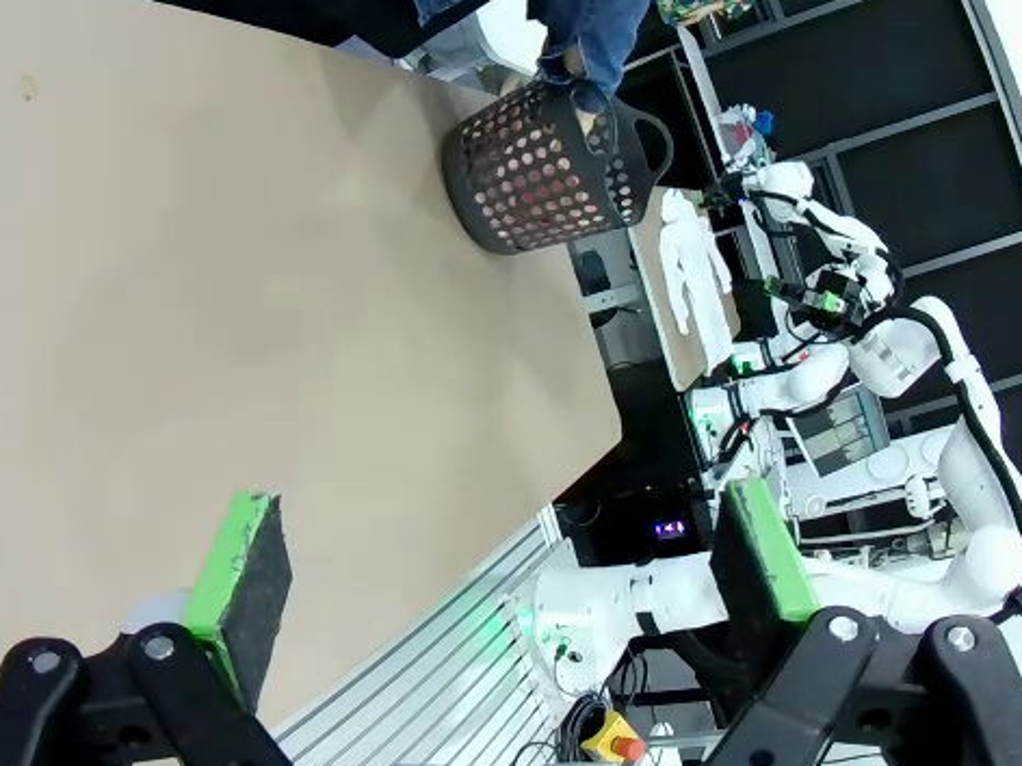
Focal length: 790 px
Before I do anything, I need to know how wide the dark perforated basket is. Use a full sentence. Side to side, the width of the dark perforated basket is about 20 cm.
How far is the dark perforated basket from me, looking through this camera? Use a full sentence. The z-distance from the camera to the dark perforated basket is 96 cm.
